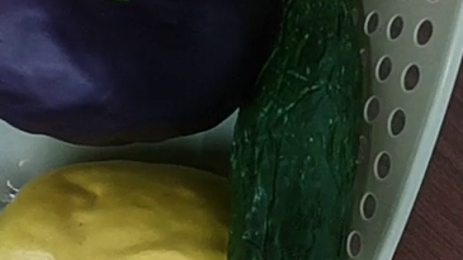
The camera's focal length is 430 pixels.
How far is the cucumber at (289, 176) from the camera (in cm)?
13.4
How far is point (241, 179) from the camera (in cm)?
13.1
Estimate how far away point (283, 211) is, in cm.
12.4
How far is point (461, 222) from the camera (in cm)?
25.5
